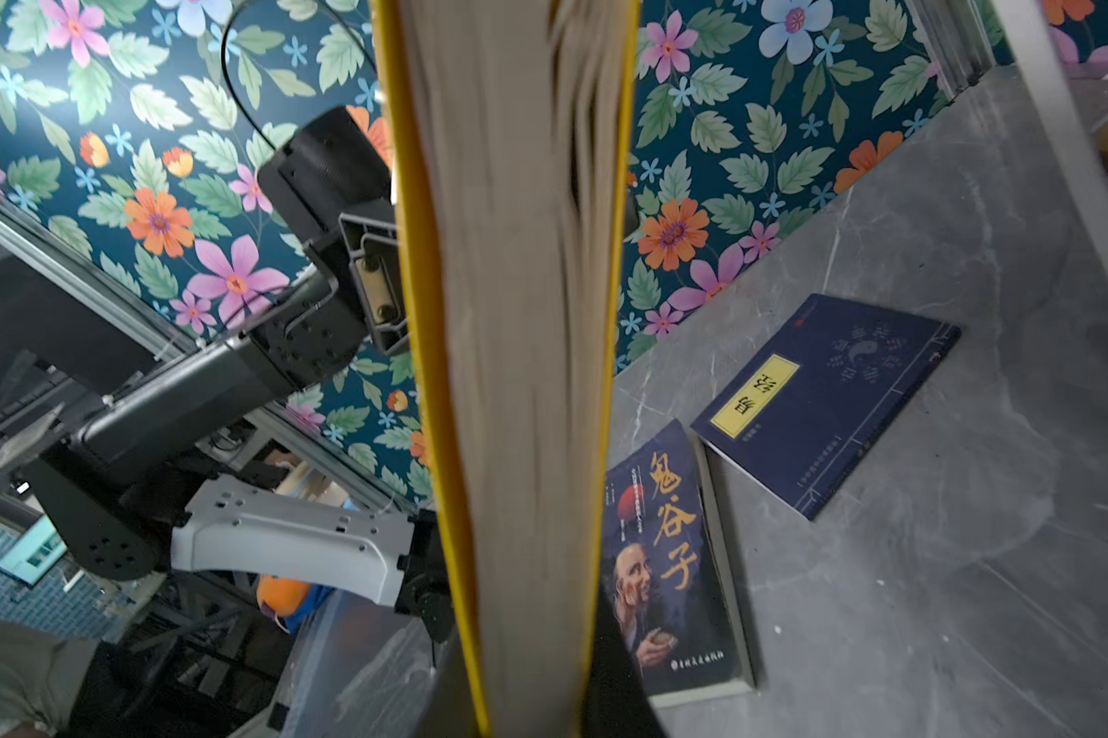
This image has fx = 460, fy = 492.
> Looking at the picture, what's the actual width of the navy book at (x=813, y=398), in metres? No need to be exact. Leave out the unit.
0.18
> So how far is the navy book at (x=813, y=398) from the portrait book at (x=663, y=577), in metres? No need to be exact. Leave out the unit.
0.20
